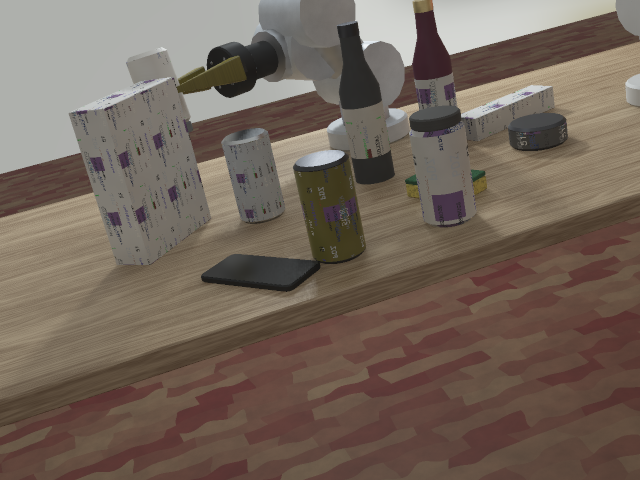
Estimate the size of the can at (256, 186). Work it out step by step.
Actual span ≈ 13.0 cm
Edges: (242, 130), (265, 221)
Span in pixels = √((265 - 242)² + (221 - 130)²) = 94 px
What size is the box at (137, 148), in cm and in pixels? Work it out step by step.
Actual span ≈ 22.0 cm
Edges: (119, 91), (170, 249)
Span in pixels = √((170 - 119)² + (249 - 91)²) = 166 px
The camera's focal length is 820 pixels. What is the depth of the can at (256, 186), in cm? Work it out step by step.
Depth = focal length · actual span / span in pixels = 820 · 13.0 / 94 = 113.4 cm
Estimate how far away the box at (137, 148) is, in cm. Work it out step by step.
Depth = focal length · actual span / span in pixels = 820 · 22.0 / 166 = 108.7 cm
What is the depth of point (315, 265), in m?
0.95
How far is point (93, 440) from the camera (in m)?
2.10
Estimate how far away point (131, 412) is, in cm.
219.3
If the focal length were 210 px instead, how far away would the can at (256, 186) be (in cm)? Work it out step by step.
Depth = focal length · actual span / span in pixels = 210 · 13.0 / 94 = 29.0 cm
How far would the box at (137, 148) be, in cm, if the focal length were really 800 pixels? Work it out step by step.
Depth = focal length · actual span / span in pixels = 800 · 22.0 / 166 = 106.0 cm
